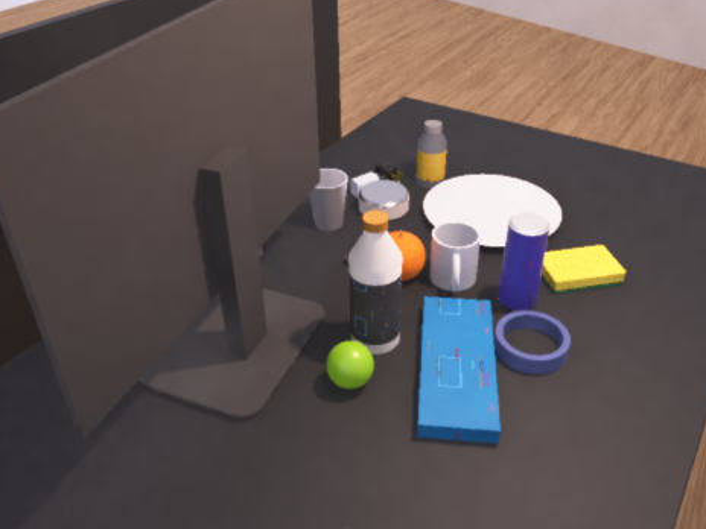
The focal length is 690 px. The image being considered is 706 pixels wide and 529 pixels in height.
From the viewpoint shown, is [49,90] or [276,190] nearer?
[49,90]

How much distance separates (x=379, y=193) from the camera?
114.4 centimetres

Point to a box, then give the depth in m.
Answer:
(458,371), 0.831 m

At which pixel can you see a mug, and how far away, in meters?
(454, 257), 0.943 meters

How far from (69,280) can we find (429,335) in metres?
0.46

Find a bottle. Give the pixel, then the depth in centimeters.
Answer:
[431,155], 118.5 centimeters

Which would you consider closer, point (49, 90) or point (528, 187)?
point (49, 90)

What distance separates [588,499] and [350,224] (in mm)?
576

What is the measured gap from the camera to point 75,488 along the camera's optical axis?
2.407 feet

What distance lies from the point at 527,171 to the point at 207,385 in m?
0.74

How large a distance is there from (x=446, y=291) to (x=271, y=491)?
0.40 m

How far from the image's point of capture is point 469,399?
796 mm

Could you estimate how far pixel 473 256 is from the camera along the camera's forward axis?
3.161 ft

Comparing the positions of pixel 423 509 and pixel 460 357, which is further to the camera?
pixel 460 357

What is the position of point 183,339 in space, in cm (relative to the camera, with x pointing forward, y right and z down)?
(90.1, -22.2, 9.8)

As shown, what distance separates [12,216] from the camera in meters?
0.51

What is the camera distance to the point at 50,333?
0.57 meters

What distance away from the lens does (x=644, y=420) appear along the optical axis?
2.609 ft

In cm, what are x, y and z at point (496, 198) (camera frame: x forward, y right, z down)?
(118.6, 25.0, -11.5)

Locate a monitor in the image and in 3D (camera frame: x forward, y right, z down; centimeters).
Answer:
(166, 202), at (67.9, -18.5, -6.1)

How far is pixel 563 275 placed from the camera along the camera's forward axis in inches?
38.33
